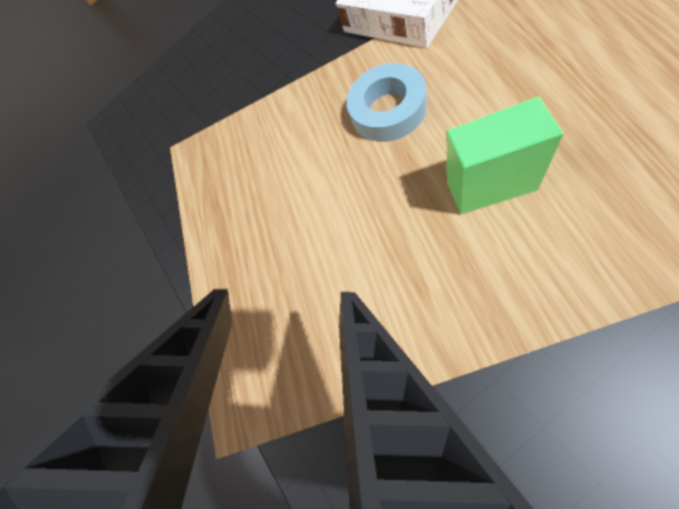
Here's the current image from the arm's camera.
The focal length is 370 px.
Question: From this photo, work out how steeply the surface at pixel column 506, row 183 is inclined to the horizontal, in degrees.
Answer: 90°.

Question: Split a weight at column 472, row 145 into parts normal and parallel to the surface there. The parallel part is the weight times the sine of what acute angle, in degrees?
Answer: 0°.

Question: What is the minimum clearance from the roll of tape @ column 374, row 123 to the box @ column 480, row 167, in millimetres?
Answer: 51 millimeters.

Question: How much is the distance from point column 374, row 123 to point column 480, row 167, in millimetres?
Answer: 99 millimeters.

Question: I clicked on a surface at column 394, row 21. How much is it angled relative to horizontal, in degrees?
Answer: 90°.

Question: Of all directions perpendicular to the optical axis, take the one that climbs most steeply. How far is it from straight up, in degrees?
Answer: 67°.

